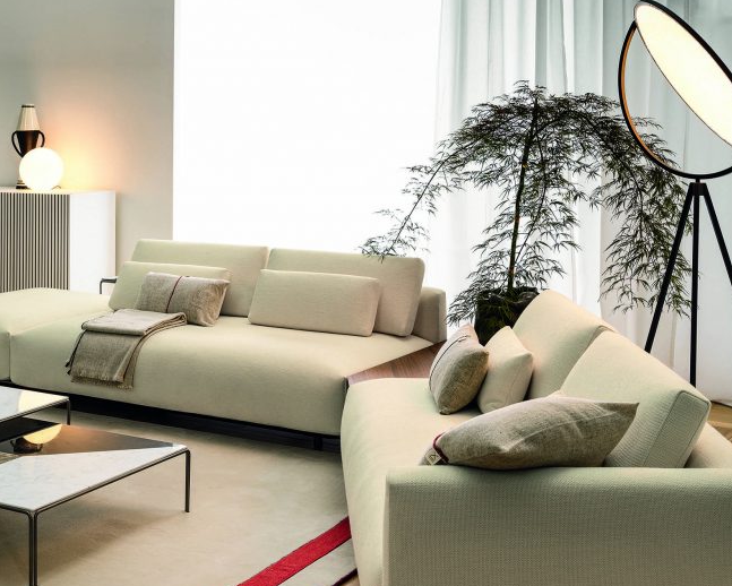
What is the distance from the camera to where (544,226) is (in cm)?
532

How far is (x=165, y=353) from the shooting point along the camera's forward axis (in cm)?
475

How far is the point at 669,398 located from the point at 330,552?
132cm

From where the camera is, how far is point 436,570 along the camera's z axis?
2267 millimetres

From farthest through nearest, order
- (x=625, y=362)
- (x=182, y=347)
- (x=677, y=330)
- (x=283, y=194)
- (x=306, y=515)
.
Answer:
(x=283, y=194) → (x=677, y=330) → (x=182, y=347) → (x=306, y=515) → (x=625, y=362)

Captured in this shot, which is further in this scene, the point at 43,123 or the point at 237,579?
the point at 43,123

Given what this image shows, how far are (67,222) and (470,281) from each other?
2476 mm

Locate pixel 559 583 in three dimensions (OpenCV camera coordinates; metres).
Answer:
(0.40, 0.60, 2.28)

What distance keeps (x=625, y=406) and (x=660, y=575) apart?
37 centimetres

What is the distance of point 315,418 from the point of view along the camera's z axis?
444 cm

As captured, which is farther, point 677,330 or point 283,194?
point 283,194

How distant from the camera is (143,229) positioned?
7.15 metres

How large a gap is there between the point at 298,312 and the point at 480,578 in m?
2.93

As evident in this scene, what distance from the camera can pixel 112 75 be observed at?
23.3 ft

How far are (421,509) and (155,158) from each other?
517cm

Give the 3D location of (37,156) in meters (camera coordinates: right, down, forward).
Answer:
(-2.09, -0.87, 7.03)

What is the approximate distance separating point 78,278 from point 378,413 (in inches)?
147

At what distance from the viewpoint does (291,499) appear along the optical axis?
12.8 ft

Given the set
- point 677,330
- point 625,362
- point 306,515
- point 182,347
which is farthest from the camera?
point 677,330

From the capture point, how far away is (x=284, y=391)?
4480 millimetres

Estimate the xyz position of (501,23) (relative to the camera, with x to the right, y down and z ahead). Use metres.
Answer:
(0.71, -1.41, 5.99)

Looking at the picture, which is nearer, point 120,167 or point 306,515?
point 306,515

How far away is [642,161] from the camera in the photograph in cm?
519
